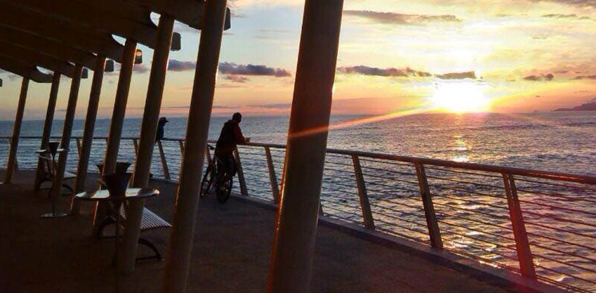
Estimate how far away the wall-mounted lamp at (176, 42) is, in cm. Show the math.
Edges: (175, 32), (174, 51)
Physical span: about 22.2 cm
Span in the image = sqrt((175 - 174)^2 + (51 - 32)^2) = 19 px
Focal length: about 590 px
Depth = focal length * physical span / span in the image = 590 * 22.2 / 19 = 689.4 cm
